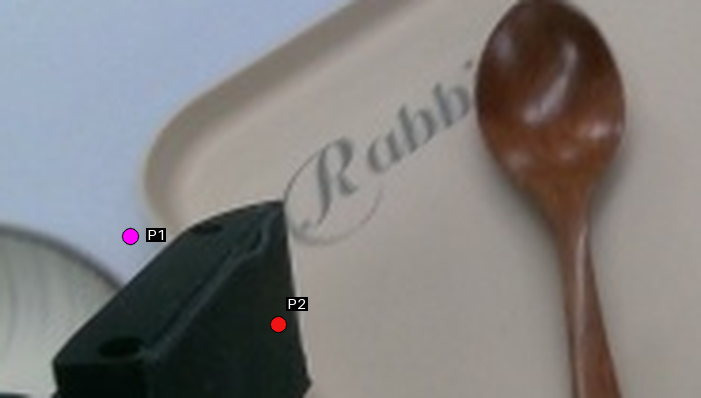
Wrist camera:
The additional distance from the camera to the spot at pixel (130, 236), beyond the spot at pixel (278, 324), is 5.9 inches.
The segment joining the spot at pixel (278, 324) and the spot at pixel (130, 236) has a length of 6.3 inches.
